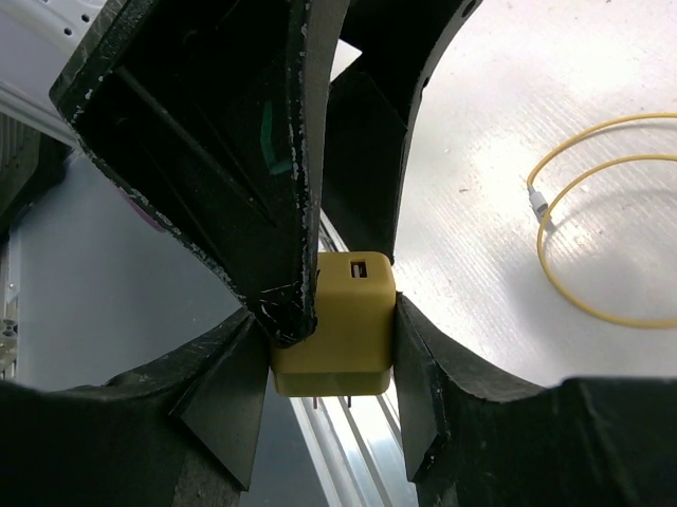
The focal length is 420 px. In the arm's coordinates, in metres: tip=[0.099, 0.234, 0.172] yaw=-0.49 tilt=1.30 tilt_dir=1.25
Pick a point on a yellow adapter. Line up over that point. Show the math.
Yellow adapter: at (344, 359)
Spot straight below the gripper: (332, 302)
Gap right in the picture ≈ 0.011 m
Gap up in the picture ≈ -0.021 m
Picture right, in the arm's axes = (cos(yaw), sin(yaw)) = (cos(-0.49), sin(-0.49)) = (0.882, -0.471)
Picture up, in the arm's axes = (-sin(yaw), cos(yaw)) = (0.471, 0.882)
Move = gap right × picture right + gap up × picture up = 0.011 × (0.882, -0.471) + (-0.021) × (0.471, 0.882) = (0.000, -0.024) m
Goal = tip + move = (0.099, 0.234) + (0.000, -0.024) = (0.099, 0.210) m
Length of the move = √(0.000² + (-0.024)²) = 0.024 m
Lined up already (within 0.02 m)? 0.024 ≥ 0.02, so no
